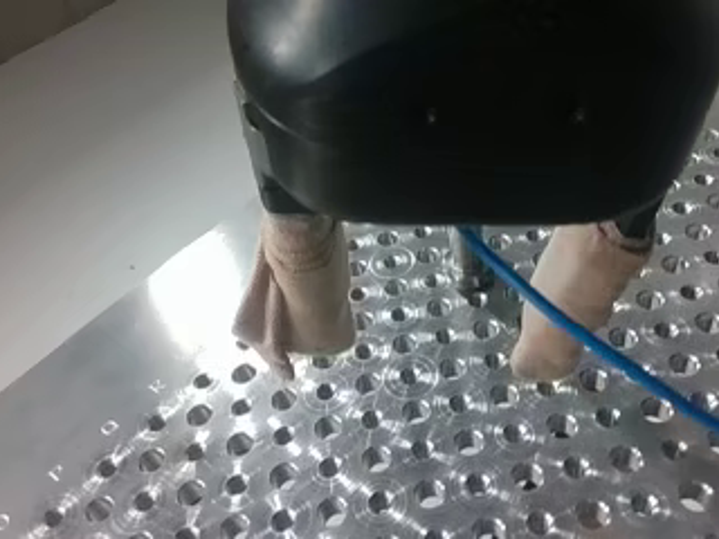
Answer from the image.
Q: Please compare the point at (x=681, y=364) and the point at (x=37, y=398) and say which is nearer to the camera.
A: point at (x=681, y=364)
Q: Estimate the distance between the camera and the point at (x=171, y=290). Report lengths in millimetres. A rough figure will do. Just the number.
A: 275
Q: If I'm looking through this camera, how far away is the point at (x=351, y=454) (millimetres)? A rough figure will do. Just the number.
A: 207
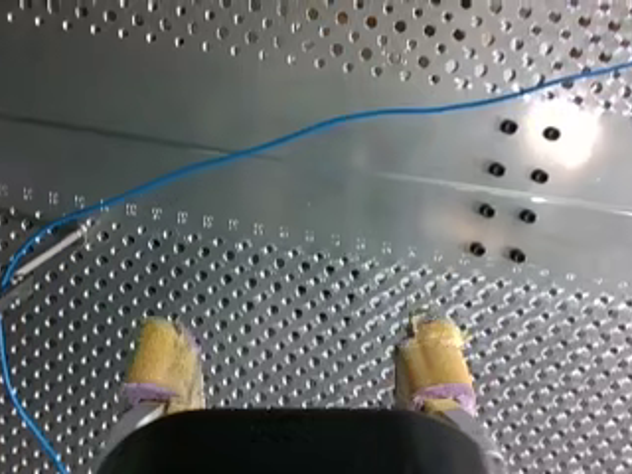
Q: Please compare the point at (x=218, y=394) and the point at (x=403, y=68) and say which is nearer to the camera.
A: point at (x=403, y=68)
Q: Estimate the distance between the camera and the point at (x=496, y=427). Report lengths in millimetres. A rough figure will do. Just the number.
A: 498
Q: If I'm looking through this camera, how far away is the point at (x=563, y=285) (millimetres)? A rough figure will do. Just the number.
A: 462
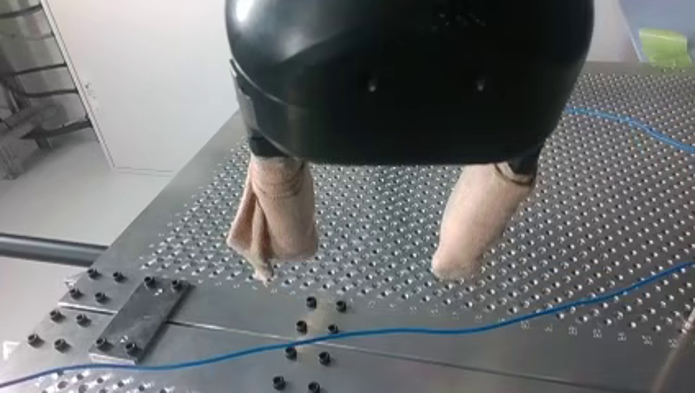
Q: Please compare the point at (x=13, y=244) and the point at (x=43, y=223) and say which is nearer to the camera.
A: point at (x=13, y=244)
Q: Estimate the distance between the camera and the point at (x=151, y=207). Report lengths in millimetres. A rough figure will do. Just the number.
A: 626
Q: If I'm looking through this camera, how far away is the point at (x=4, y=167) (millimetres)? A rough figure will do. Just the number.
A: 2073
